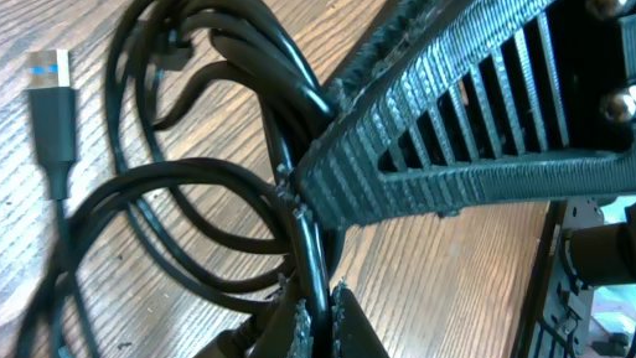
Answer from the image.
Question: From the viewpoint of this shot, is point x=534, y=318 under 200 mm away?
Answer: no

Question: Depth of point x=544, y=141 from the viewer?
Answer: 7.9 cm

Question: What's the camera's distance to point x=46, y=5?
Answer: 28.3 cm

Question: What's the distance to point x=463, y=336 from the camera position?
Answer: 37.9 cm

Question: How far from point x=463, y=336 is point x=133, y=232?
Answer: 30.2 cm

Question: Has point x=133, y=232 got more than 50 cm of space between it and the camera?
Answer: no

